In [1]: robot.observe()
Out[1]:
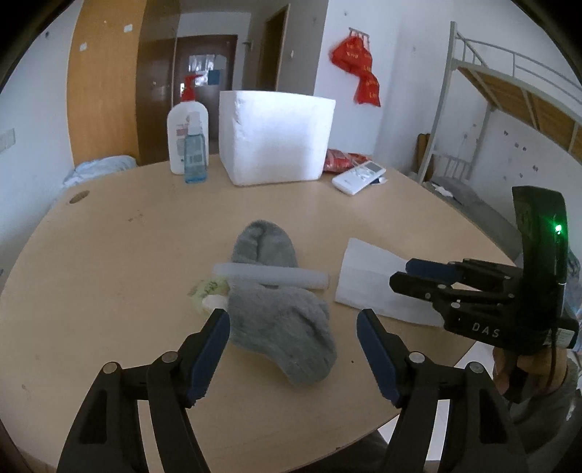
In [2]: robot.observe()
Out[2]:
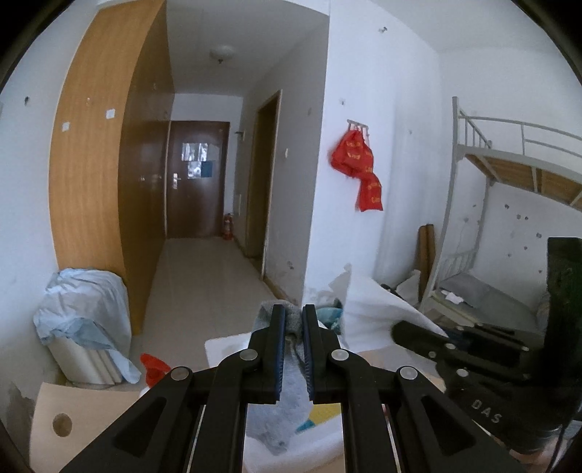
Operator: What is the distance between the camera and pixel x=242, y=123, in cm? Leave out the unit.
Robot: 307.8
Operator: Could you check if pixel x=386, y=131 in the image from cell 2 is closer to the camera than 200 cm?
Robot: Yes.
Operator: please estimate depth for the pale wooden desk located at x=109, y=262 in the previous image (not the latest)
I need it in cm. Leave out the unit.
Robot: 19.5
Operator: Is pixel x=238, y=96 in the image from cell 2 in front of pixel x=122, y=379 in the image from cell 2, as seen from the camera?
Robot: No.
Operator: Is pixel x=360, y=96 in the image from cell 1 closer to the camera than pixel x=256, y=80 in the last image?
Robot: Yes.
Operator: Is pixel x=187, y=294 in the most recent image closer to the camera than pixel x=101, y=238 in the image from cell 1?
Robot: No.
